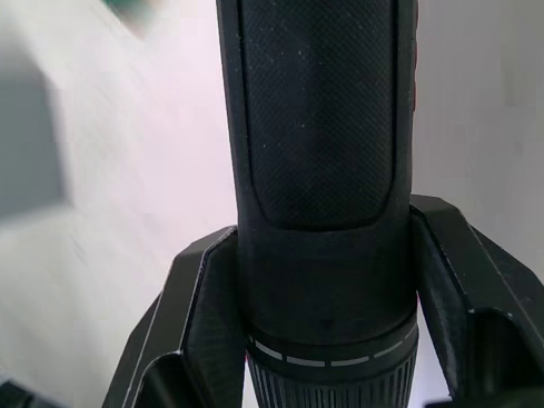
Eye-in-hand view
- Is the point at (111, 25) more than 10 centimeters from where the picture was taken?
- Yep
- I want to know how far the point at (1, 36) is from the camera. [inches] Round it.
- Roughly 9 inches.
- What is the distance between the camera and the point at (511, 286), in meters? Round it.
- Close to 0.06 meters.
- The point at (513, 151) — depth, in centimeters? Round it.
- Roughly 11 centimeters.
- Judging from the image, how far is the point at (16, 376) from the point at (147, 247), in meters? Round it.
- Somewhere around 0.18 meters.
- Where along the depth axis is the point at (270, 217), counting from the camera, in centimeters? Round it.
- The depth is 8 centimeters.
